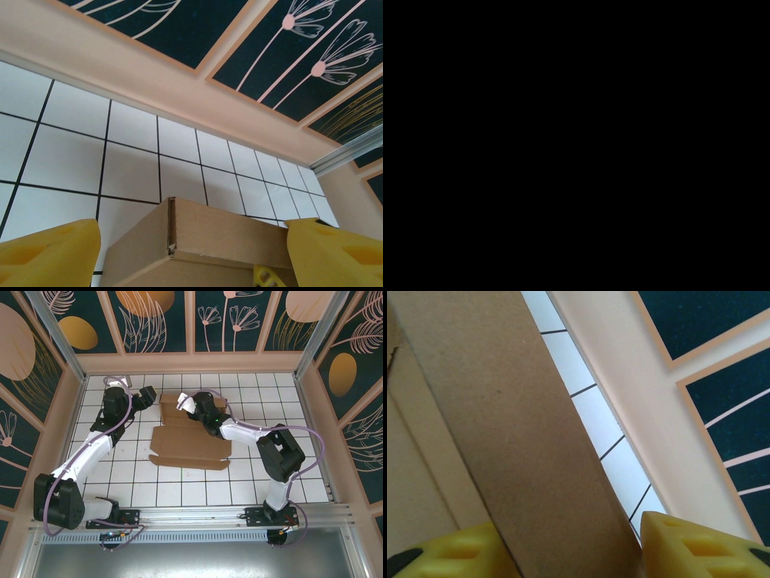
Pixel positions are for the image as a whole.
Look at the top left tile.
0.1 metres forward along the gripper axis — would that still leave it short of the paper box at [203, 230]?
No

